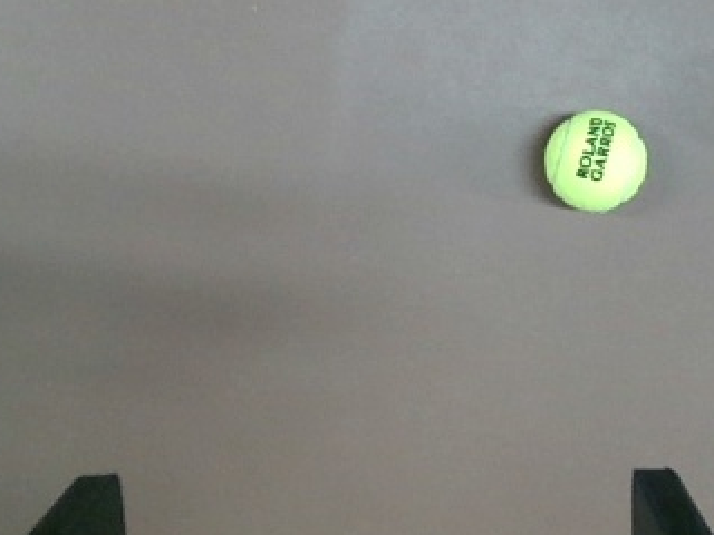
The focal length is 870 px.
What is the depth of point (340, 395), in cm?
62.5
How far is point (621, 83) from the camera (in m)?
0.618
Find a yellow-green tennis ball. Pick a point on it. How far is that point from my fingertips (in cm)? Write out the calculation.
Where the fingertips would meet: at (378, 487), depth ≈ 16.4 cm
Yellow-green tennis ball: at (596, 159), depth ≈ 56.1 cm
Forward = object depth - fingertip depth = 56.1 - 16.4 = 39.7 cm
Right of the fingertips ≈ 11.5 cm
Down from the fingertips ≈ -6.9 cm
Straight-line distance = sqrt(forward^2 + right^2 + down^2) = sqrt(39.7^2 + 11.5^2 + (-6.9)^2) = 41.9 cm
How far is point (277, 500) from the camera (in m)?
0.629
